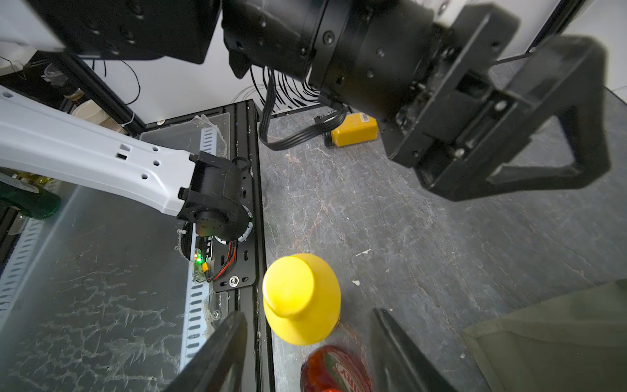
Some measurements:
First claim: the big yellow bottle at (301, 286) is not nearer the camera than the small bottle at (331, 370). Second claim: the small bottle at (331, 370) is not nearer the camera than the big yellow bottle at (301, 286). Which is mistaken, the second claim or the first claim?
The first claim.
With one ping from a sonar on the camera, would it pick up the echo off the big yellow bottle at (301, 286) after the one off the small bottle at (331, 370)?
No.
